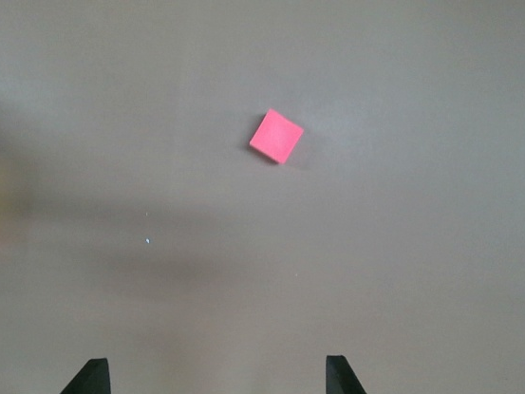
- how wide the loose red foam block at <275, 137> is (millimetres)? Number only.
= 64
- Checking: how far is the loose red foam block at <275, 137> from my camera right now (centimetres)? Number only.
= 55.5
